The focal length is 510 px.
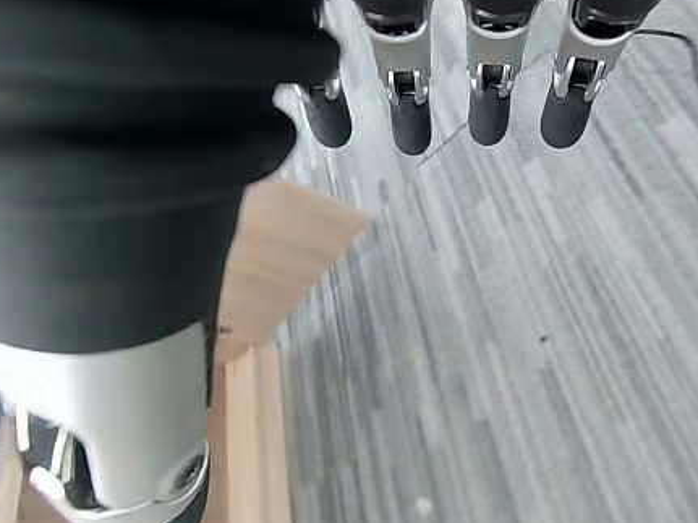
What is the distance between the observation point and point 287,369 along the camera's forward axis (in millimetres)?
1148

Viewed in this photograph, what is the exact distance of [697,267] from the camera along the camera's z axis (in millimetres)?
589

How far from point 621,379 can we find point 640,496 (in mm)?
134

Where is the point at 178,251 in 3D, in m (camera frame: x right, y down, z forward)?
(-0.021, -0.001, 0.065)

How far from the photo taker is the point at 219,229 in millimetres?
69

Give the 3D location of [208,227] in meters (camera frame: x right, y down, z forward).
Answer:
(-0.018, -0.004, 0.067)

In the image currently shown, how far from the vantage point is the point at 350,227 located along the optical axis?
40.07 inches

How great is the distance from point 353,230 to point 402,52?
0.901m

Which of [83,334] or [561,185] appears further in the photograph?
[561,185]

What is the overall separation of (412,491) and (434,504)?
48mm

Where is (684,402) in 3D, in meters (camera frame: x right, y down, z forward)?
(0.387, 0.163, 0.560)

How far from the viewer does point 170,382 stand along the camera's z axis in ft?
0.240

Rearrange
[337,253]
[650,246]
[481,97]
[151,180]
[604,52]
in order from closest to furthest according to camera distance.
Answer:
[151,180]
[604,52]
[481,97]
[650,246]
[337,253]

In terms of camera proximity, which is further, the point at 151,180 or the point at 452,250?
the point at 452,250

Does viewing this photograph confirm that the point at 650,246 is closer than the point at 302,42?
No

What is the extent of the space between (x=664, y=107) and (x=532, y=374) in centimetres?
41.7

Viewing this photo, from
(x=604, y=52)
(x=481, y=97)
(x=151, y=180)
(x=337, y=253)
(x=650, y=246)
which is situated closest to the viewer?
(x=151, y=180)

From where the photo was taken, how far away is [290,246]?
101.1cm

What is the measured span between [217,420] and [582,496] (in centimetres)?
81.0

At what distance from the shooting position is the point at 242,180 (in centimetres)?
6.8

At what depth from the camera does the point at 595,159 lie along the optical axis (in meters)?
0.733

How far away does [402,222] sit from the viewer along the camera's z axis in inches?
39.78

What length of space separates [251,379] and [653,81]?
92.9 centimetres
